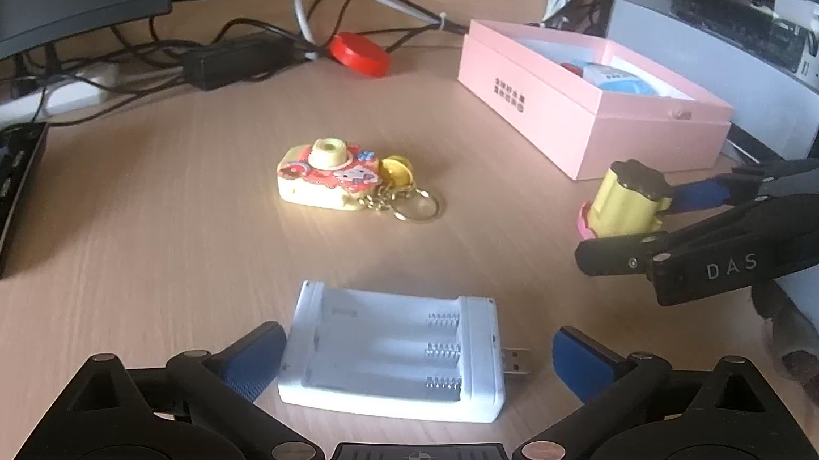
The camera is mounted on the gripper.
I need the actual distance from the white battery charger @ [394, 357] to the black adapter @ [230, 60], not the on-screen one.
around 33.4 centimetres

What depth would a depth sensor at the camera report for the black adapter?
around 34.5 centimetres

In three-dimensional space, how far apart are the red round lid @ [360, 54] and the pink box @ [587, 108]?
around 21.8 centimetres

